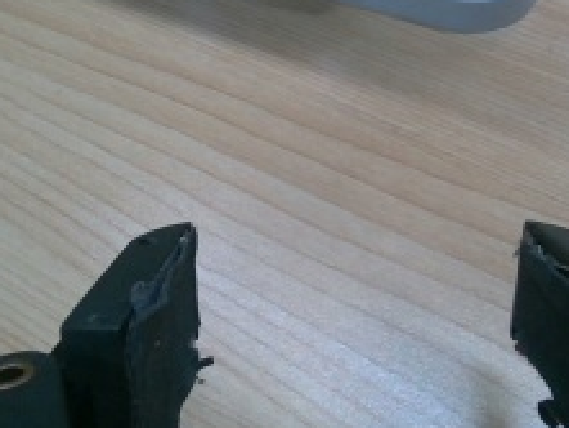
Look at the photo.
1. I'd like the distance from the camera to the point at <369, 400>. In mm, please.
127
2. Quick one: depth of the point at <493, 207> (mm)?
150
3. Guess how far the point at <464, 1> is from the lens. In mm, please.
184
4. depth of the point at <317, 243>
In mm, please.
154
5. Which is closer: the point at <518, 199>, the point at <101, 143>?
point at <518, 199>
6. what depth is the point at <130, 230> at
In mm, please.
167
